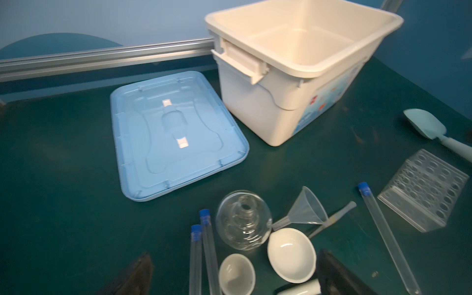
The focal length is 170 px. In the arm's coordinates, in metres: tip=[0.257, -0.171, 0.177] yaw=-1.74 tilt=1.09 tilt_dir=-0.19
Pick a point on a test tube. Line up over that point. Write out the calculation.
Test tube: at (207, 231)
Spot straight below the gripper: (228, 273)
Offset right in the picture: about -0.031 m
Offset up in the picture: about 0.051 m
Picture right, in the arm's axes = (cos(yaw), sin(yaw)) = (cos(-1.74), sin(-1.74)) = (-0.168, -0.986)
Picture up, in the arm's axes = (-sin(yaw), cos(yaw)) = (0.986, -0.168)
Move = offset right * picture right + offset up * picture up = -0.031 * (-0.168, -0.986) + 0.051 * (0.986, -0.168) = (0.055, 0.022) m
Target = tip + move = (0.257, -0.171) + (0.055, 0.022) = (0.312, -0.149) m
Length of the move = sqrt(0.055^2 + 0.022^2) = 0.059 m
Lined up before moving (within 0.02 m)? 0.059 >= 0.02, so no
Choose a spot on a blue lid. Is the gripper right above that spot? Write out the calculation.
Blue lid: at (181, 139)
Spot straight below the gripper: (228, 273)
Offset right in the picture: about -0.097 m
Offset up in the picture: about 0.219 m
Picture right, in the arm's axes = (cos(yaw), sin(yaw)) = (cos(-1.74), sin(-1.74)) = (-0.168, -0.986)
Picture up, in the arm's axes = (-sin(yaw), cos(yaw)) = (0.986, -0.168)
Move = offset right * picture right + offset up * picture up = -0.097 * (-0.168, -0.986) + 0.219 * (0.986, -0.168) = (0.232, 0.059) m
Target = tip + move = (0.257, -0.171) + (0.232, 0.059) = (0.489, -0.112) m
Length of the move = sqrt(0.232^2 + 0.059^2) = 0.239 m
Lined up (within 0.02 m)? 0.239 >= 0.02, so no
